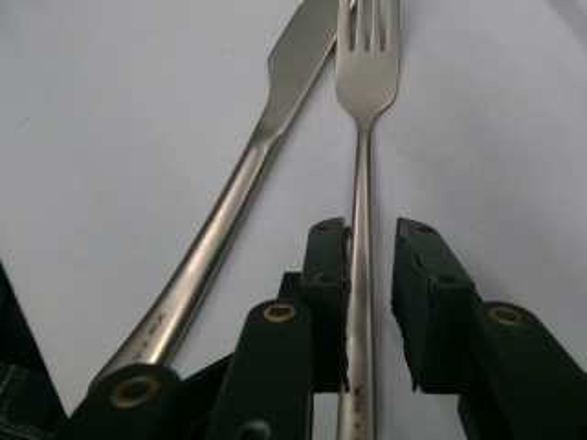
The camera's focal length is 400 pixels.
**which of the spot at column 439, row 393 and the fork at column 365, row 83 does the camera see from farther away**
the fork at column 365, row 83

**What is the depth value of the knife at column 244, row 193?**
Around 14.7 centimetres.

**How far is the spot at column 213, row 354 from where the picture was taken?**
About 14.1 centimetres.

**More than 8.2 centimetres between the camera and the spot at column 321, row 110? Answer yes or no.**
Yes

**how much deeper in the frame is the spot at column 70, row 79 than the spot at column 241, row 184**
2.7 centimetres, approximately.

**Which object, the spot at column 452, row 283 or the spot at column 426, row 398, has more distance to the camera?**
I'd go with the spot at column 426, row 398.

